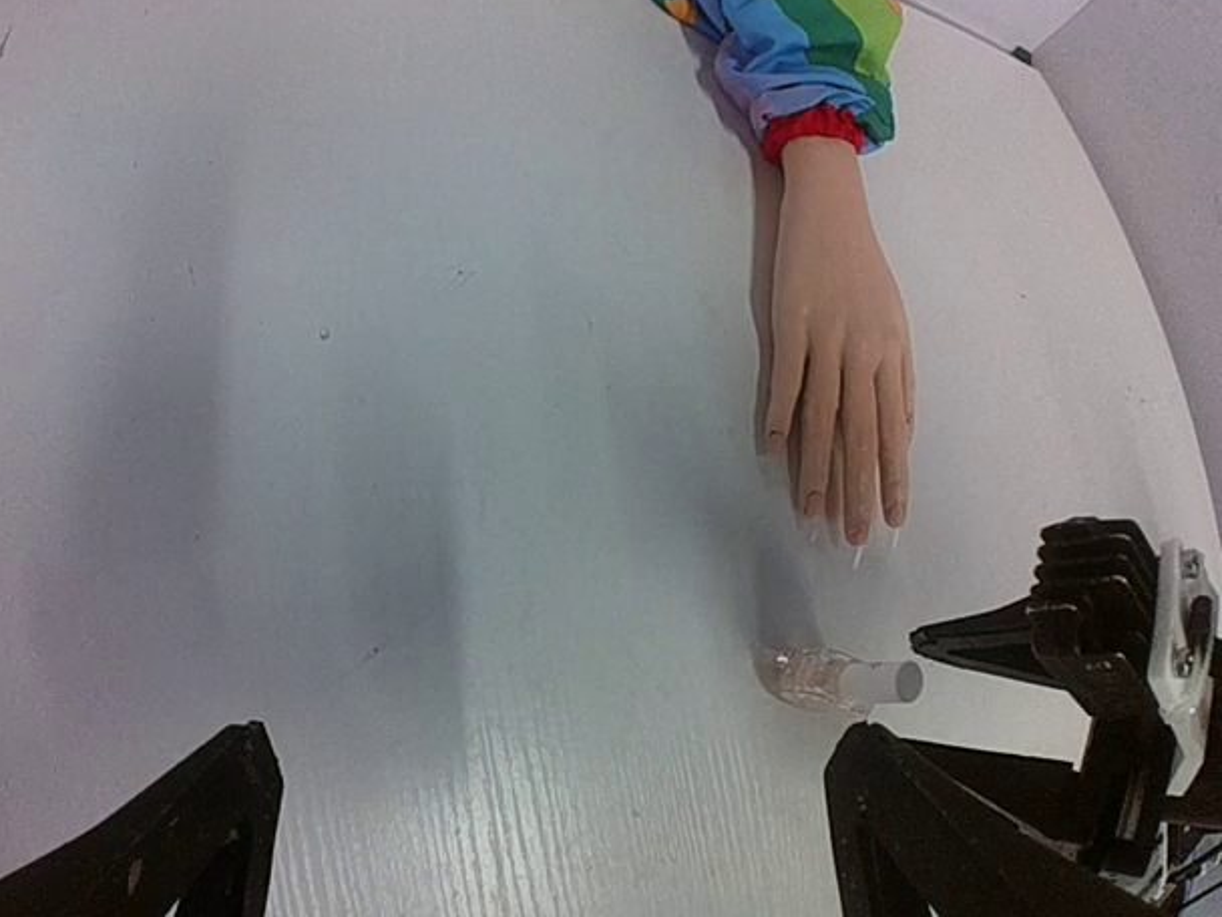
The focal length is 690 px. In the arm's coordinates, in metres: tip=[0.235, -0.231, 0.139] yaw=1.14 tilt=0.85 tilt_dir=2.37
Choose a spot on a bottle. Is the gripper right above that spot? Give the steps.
Bottle: at (817, 680)
Spot straight below the gripper: (418, 702)
Error right in the image ≈ 0.150 m
Error up in the image ≈ 0.002 m
Image right, in the arm's axes = (cos(yaw), sin(yaw)) = (cos(1.14), sin(1.14)) = (0.418, 0.909)
Image up, in the arm's axes = (-sin(yaw), cos(yaw)) = (-0.909, 0.418)
Move = error right × image right + error up × image up = 0.150 × (0.418, 0.909) + 0.002 × (-0.909, 0.418) = (0.061, 0.137) m
Goal = tip + move = (0.235, -0.231) + (0.061, 0.137) = (0.296, -0.094) m
Distance to move = √(0.061² + 0.137²) = 0.150 m
Lined up (within 0.02 m)? 0.150 ≥ 0.02, so no
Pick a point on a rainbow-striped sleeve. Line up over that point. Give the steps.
Rainbow-striped sleeve: at (804, 31)
Spot straight below the gripper: (418, 702)
Error right in the image ≈ 0.172 m
Error up in the image ≈ 0.329 m
Image right, in the arm's axes = (cos(yaw), sin(yaw)) = (cos(1.14), sin(1.14)) = (0.418, 0.909)
Image up, in the arm's axes = (-sin(yaw), cos(yaw)) = (-0.909, 0.418)
Move = error right × image right + error up × image up = 0.172 × (0.418, 0.909) + 0.329 × (-0.909, 0.418) = (-0.227, 0.294) m
Goal = tip + move = (0.235, -0.231) + (-0.227, 0.294) = (0.008, 0.063) m
Distance to move = √((-0.227)² + 0.294²) = 0.371 m
Lined up before the move (within 0.02 m)? 0.371 ≥ 0.02, so no
